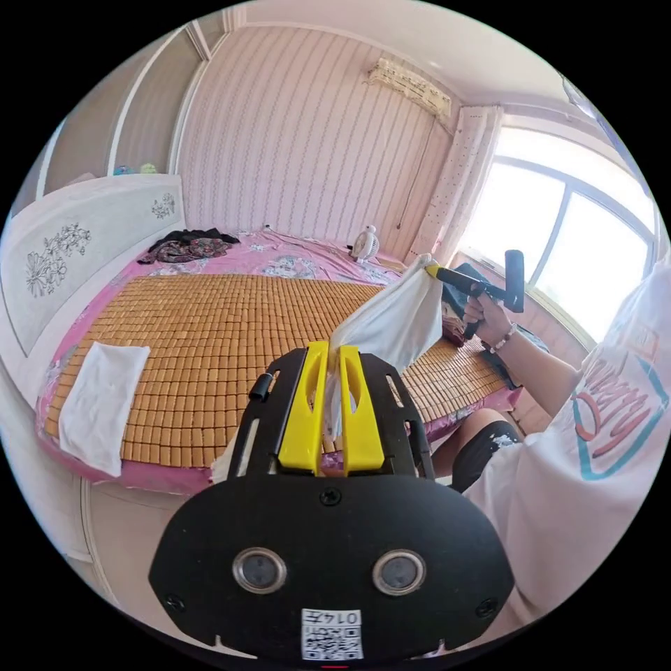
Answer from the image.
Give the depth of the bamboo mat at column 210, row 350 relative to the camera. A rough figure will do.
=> about 0.45 m
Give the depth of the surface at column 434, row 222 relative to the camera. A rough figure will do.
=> about 1.87 m
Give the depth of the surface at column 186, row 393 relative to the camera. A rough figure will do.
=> about 0.34 m
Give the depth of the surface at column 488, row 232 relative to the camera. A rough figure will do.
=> about 1.51 m
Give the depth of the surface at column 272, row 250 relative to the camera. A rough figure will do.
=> about 1.21 m
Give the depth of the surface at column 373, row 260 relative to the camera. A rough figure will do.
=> about 1.60 m
